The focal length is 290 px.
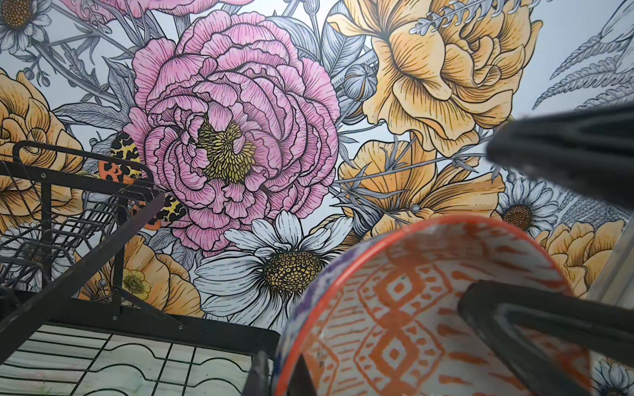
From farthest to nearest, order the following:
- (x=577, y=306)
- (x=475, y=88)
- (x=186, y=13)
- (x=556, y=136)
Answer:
(x=475, y=88)
(x=186, y=13)
(x=577, y=306)
(x=556, y=136)

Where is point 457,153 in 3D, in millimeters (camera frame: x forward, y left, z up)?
(506, -224, 67)

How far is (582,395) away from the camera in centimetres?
8.5

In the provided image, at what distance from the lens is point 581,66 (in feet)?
1.64

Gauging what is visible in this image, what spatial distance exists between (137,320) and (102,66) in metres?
0.35

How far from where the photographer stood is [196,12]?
0.40m

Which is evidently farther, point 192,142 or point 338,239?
point 338,239

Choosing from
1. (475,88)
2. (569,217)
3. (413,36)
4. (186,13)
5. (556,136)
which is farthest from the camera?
(569,217)

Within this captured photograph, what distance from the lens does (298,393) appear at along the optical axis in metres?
0.07

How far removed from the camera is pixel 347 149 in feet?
1.56

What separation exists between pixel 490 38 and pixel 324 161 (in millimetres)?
293

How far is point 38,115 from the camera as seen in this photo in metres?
0.39

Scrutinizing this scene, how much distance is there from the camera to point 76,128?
0.40 m

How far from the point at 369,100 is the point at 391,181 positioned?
12.9 cm

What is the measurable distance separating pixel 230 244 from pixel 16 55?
403 mm

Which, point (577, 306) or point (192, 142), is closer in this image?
point (577, 306)

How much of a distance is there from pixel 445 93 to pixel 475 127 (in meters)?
0.07

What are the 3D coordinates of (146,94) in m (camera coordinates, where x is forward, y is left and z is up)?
(0.409, 0.257, 0.146)

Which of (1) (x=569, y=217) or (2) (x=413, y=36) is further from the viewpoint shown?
(1) (x=569, y=217)

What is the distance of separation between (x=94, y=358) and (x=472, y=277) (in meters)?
0.46

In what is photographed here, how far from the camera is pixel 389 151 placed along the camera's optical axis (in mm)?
488

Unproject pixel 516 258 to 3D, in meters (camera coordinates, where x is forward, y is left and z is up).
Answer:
(0.120, -0.075, -0.022)

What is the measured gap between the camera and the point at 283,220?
48.8cm
